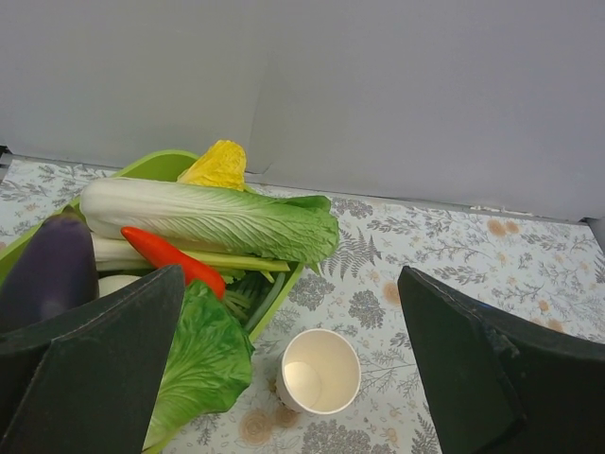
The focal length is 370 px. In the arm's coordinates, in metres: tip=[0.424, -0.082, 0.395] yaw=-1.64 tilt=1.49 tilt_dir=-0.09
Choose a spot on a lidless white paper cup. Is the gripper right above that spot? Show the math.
Lidless white paper cup: at (321, 371)
Where the gripper would land: (227, 393)
Offset right in the picture ≈ 0.129 m
Offset up in the picture ≈ 0.056 m
Picture right, in the arm's axes = (cos(yaw), sin(yaw)) = (cos(-1.64), sin(-1.64)) = (-0.069, -0.998)
Picture up, in the arm's axes = (-sin(yaw), cos(yaw)) = (0.998, -0.069)
Move = offset right × picture right + offset up × picture up = 0.129 × (-0.069, -0.998) + 0.056 × (0.998, -0.069) = (0.047, -0.133) m
New position = tip + move = (0.424, -0.082) + (0.047, -0.133) = (0.471, -0.215) m
Length of the move = √(0.047² + (-0.133)²) = 0.141 m
Lined up (within 0.02 m)? 0.141 ≥ 0.02, so no
